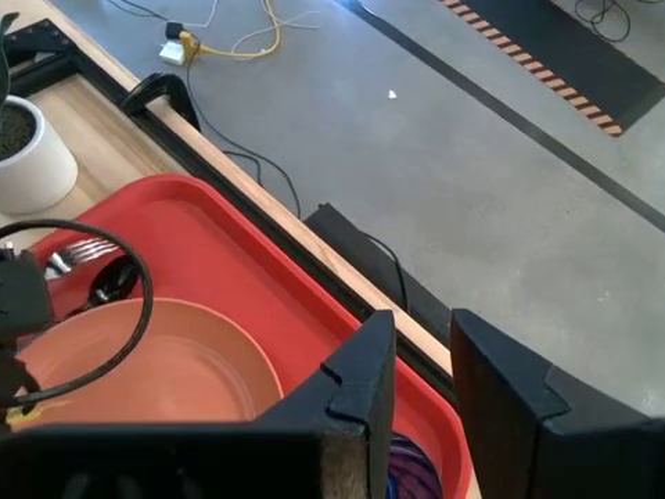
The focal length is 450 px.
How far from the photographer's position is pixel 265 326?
45.8 cm

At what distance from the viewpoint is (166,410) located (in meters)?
0.41

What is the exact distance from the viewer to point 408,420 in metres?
0.42

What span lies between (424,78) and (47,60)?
1.54m

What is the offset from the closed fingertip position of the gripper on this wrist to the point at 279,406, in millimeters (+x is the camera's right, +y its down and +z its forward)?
(-30, 3, -44)

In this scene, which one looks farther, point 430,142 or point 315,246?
point 430,142

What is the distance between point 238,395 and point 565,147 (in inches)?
68.22

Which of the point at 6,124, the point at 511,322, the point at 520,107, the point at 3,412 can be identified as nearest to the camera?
the point at 3,412

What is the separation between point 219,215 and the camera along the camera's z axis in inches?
19.64

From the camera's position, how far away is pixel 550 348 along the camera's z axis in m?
1.33

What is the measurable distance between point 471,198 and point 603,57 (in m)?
1.12

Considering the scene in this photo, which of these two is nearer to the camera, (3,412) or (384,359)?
(384,359)

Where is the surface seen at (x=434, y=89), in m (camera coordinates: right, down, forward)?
(0.423, -0.661, 1.821)

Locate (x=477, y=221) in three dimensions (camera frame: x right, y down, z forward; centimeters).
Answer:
(51.0, -10.0, 153.4)

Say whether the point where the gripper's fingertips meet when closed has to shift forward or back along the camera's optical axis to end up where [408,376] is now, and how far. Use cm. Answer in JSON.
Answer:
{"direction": "forward", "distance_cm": 31.1}

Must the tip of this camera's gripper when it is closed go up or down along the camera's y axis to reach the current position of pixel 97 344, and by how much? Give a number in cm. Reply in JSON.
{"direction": "down", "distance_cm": 6.7}

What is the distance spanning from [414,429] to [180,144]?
0.41 m

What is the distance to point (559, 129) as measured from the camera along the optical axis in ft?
5.75

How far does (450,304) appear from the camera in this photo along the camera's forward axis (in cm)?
139.0

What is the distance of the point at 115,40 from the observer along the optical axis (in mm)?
1860

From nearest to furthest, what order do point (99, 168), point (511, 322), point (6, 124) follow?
point (6, 124)
point (99, 168)
point (511, 322)

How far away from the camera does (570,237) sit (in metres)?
1.52

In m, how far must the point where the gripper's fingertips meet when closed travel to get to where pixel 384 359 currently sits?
0.03

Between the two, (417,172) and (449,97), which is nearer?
(417,172)

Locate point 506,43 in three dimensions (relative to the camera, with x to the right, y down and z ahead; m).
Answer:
(0.797, -0.945, 1.976)

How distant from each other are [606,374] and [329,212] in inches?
40.47

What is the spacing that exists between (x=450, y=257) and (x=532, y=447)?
1457 mm
